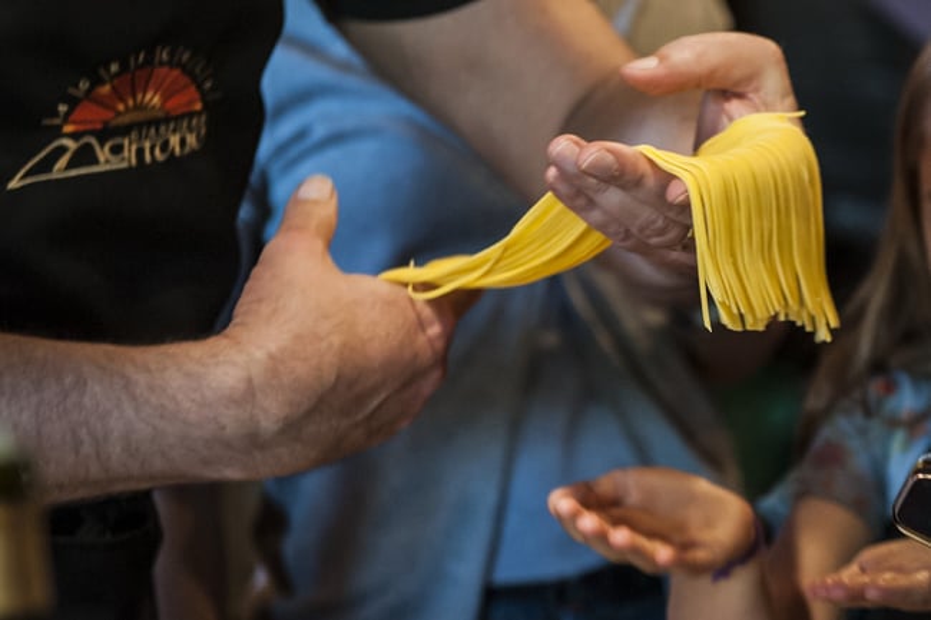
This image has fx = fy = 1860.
Let's figure out how wide the fresh yellow pasta seen at (728, 234) is. [millimetres] Digits only.

82

Now find how far the fresh yellow pasta seen at (728, 234) is from the purple bracelet seen at (745, 554). [millimetres] Digits only.

226

Which is nearer in depth, the purple bracelet seen at (745, 554) or the fresh yellow pasta seen at (728, 234)?

fresh yellow pasta

